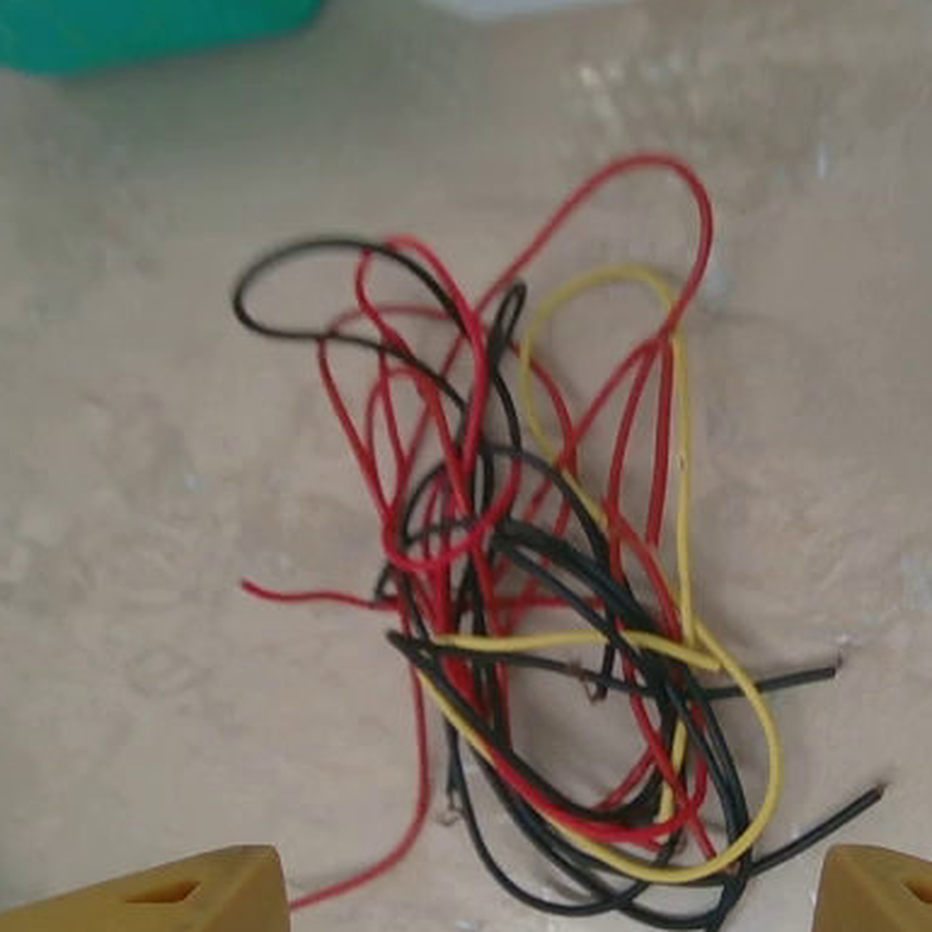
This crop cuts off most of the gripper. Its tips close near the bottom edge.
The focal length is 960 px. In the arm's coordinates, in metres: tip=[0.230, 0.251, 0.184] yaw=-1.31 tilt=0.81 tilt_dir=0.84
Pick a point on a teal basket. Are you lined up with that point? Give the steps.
Teal basket: pixel (32, 20)
Going straight down, the gripper lands at: (893, 793)
Gap right in the picture ≈ -0.296 m
Gap up in the picture ≈ 0.289 m
Picture right, in the arm's axes = (cos(yaw), sin(yaw)) = (cos(-1.31), sin(-1.31)) = (0.258, -0.966)
Picture up, in the arm's axes = (-sin(yaw), cos(yaw)) = (0.966, 0.258)
Move = gap right × picture right + gap up × picture up = -0.296 × (0.258, -0.966) + 0.289 × (0.966, 0.258) = (0.203, 0.360) m
New position = tip + move = (0.230, 0.251) + (0.203, 0.360) = (0.433, 0.611) m
Distance to move = √(0.203² + 0.360²) = 0.413 m
Lined up (within 0.02 m)? 0.413 ≥ 0.02, so no
